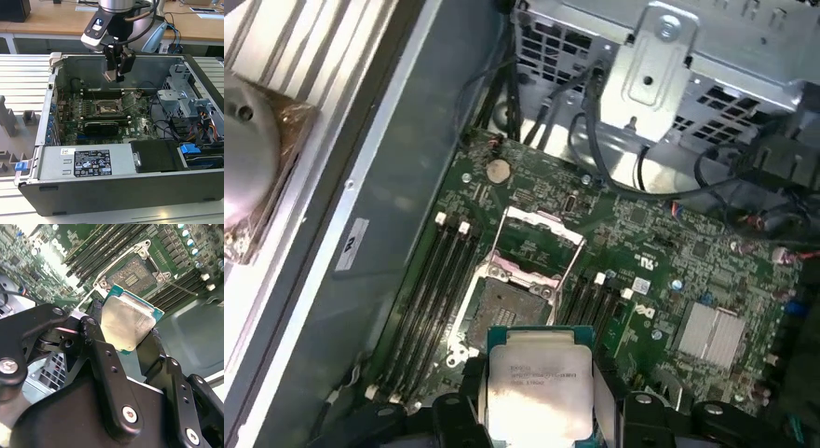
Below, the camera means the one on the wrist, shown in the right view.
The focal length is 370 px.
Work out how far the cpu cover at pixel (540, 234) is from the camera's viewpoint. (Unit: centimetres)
30.8 centimetres
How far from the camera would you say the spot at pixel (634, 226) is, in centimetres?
30.8 centimetres
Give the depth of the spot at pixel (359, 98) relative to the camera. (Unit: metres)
0.164 metres
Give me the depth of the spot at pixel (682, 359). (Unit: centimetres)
29.9 centimetres
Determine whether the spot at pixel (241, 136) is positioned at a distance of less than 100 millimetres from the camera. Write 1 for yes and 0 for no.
0
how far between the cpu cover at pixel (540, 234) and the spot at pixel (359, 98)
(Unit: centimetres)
18.1 centimetres
